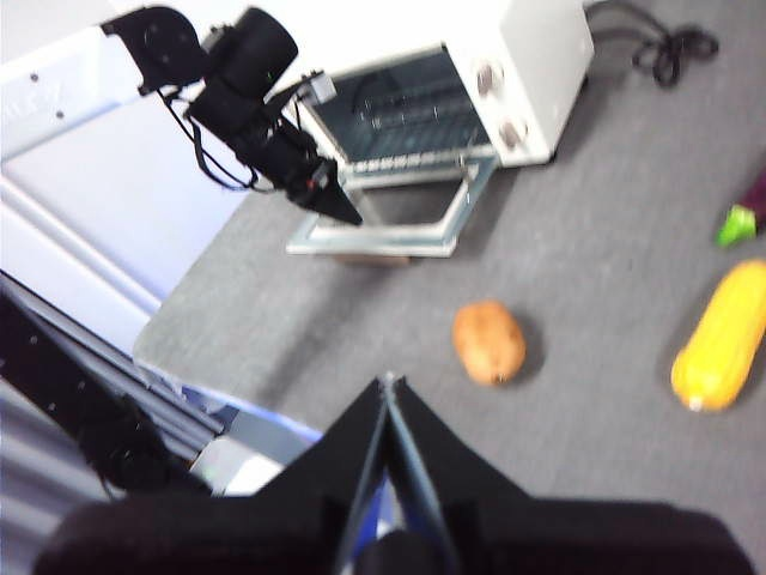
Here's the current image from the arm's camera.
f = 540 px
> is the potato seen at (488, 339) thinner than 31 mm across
no
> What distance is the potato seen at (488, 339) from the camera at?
Close to 489 mm.
